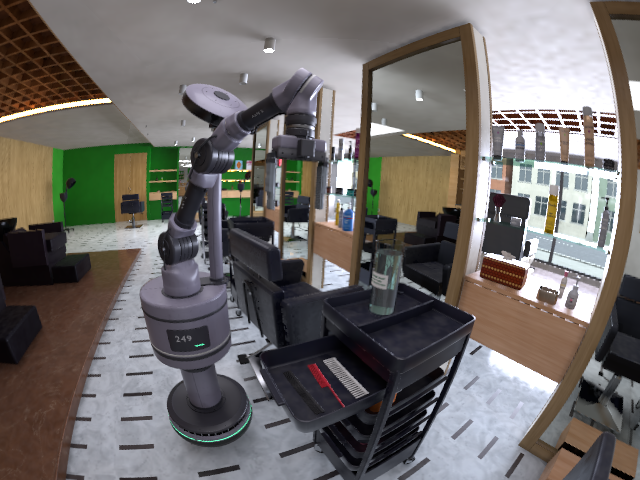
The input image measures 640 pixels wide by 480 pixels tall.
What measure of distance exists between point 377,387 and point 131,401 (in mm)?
1485

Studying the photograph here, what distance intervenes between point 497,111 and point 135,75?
410.0 cm

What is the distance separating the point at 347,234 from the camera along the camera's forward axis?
2.303 m

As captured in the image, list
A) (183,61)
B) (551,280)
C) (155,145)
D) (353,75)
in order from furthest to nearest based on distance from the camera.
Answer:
(155,145) > (551,280) > (353,75) > (183,61)

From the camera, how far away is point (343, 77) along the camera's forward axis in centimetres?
224.2

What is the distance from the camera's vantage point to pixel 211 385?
91.3cm

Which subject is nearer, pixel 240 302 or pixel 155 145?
pixel 240 302

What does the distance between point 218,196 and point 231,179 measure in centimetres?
825.4

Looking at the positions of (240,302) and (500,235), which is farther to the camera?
(500,235)

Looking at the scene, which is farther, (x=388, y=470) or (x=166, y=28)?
(x=166, y=28)

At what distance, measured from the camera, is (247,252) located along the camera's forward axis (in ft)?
4.072

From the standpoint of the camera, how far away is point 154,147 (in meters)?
6.605

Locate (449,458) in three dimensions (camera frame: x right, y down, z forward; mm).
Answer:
(671, 1132, 866)

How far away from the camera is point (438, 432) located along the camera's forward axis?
105.7cm

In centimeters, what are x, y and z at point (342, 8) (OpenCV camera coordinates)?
(13.6, -139.7, 110.2)

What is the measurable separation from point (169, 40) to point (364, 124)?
173.1 centimetres

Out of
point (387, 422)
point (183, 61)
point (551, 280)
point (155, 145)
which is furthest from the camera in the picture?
point (155, 145)

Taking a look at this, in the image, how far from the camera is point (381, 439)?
746 millimetres

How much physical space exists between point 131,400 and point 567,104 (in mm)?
4293

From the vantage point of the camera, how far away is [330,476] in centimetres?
83.7

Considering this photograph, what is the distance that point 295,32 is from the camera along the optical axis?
141.5cm

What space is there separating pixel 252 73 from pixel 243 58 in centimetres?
36.3

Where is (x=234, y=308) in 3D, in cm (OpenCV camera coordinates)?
(-86.0, 68.9, 242.7)
